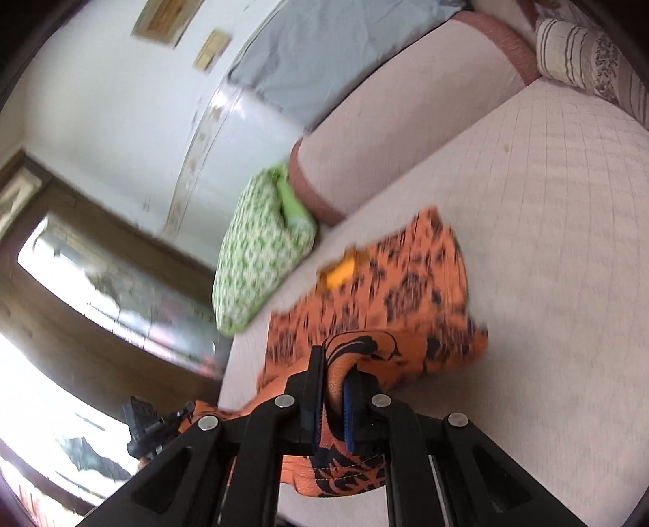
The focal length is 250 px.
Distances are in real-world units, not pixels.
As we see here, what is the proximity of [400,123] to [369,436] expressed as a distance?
586 millimetres

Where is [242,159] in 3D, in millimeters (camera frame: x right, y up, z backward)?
(-353, 511, -884)

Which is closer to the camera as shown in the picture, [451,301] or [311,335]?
[451,301]

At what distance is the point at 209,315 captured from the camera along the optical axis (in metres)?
1.25

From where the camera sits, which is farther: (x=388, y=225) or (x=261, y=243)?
(x=261, y=243)

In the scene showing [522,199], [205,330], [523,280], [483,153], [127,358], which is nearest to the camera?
[523,280]

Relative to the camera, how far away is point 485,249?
0.897 ft

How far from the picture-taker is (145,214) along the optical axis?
3.696 ft

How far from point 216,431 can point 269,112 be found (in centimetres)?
93.7

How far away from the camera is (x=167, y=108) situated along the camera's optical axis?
2.183ft

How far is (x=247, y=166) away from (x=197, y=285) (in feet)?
2.38

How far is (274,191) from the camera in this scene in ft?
2.45

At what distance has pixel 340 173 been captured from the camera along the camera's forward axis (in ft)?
1.94

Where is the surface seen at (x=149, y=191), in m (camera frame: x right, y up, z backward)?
(-0.963, 0.503, -1.018)

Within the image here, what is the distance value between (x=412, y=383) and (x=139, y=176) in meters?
1.46

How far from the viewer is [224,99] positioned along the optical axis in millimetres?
663

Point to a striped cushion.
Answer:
(584,61)

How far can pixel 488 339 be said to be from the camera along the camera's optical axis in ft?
0.73
